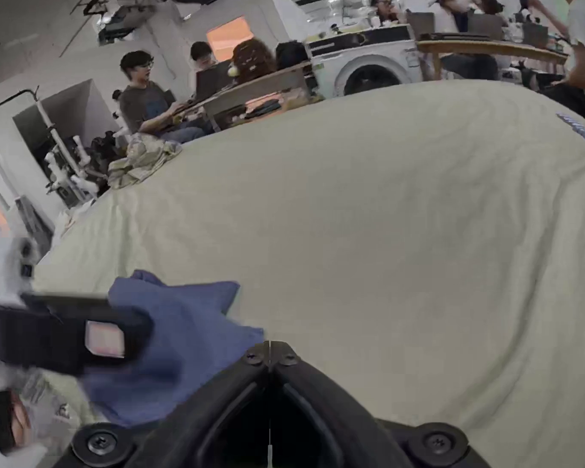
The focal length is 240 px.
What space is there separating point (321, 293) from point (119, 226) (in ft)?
1.86

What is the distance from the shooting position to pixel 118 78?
3.53m

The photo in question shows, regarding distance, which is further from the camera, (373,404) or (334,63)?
(334,63)

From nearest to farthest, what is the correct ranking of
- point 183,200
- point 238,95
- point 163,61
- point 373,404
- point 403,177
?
1. point 373,404
2. point 403,177
3. point 183,200
4. point 238,95
5. point 163,61

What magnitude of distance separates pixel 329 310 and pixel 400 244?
10.1cm

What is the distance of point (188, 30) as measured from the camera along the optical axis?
14.179ft

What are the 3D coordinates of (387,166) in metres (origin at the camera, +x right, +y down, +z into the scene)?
(0.148, -0.103, 0.349)

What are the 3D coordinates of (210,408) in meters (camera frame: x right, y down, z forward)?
(-0.022, 0.050, 0.055)

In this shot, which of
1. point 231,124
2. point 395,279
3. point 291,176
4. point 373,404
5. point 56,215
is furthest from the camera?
point 56,215

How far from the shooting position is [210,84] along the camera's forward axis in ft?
4.48

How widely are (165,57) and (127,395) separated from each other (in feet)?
22.33

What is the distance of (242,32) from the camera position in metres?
4.47

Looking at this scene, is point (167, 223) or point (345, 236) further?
point (167, 223)

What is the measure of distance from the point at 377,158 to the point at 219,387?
0.39 m

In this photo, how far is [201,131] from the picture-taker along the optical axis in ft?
5.05

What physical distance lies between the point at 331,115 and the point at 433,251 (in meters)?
0.59

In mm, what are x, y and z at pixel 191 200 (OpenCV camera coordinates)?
(-210, -72, 476)

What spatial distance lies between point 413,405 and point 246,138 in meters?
0.79

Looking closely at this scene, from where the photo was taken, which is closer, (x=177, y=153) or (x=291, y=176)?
(x=291, y=176)

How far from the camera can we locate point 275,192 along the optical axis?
38.9 cm

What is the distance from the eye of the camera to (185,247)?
343 mm

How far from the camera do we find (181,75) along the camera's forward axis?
4739mm

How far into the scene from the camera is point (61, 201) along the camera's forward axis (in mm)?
2676
